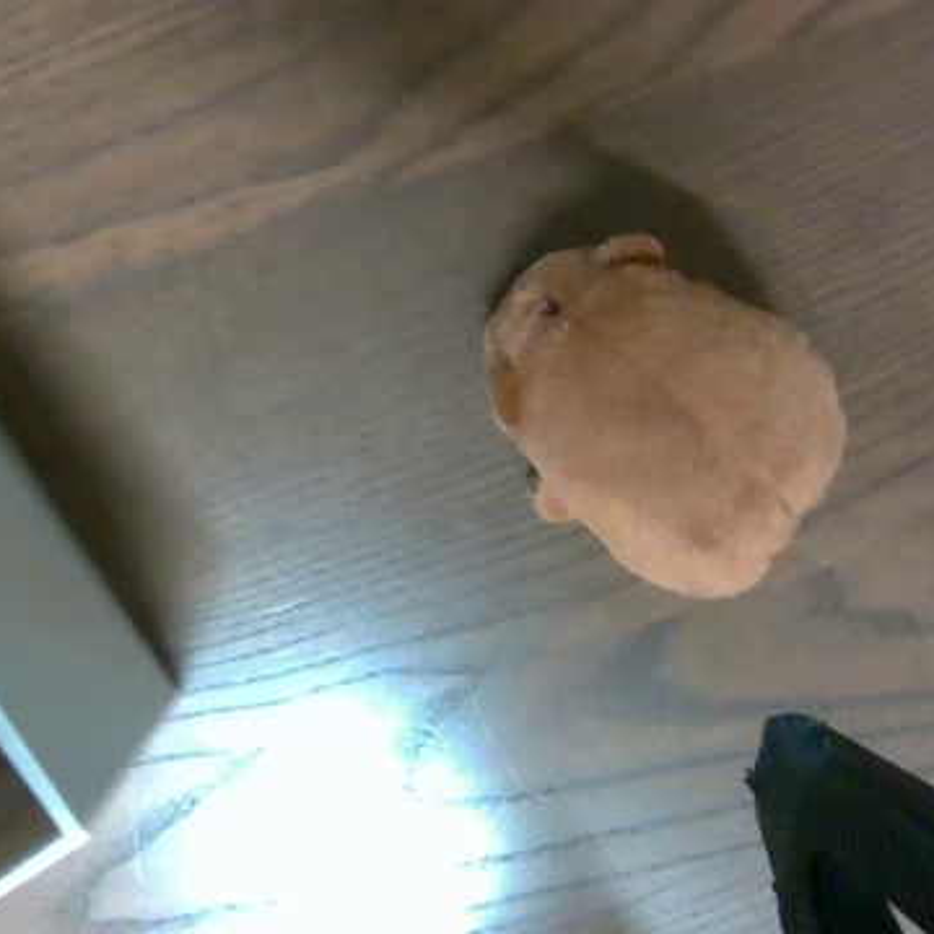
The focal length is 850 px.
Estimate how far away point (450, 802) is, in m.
0.318
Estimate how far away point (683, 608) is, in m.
0.306
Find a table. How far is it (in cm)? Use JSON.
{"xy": [387, 831], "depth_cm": 32.0}
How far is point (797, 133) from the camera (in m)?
0.290
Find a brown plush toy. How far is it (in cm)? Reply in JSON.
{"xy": [668, 413], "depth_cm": 22.3}
